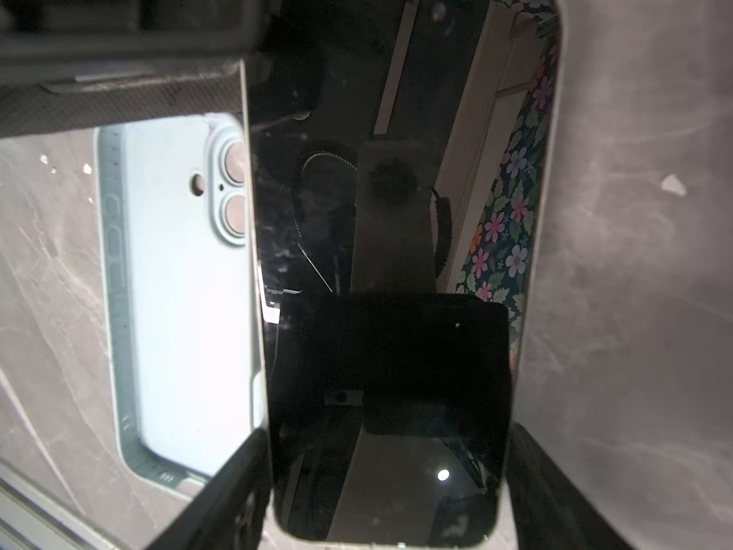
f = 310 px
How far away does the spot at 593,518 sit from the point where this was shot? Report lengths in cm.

5.5 centimeters

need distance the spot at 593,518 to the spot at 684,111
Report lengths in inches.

3.6 inches

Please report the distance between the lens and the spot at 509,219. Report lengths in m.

0.084 meters

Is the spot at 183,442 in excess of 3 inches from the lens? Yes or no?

yes

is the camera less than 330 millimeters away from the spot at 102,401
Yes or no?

yes

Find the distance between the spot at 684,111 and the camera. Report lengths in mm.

72 millimeters

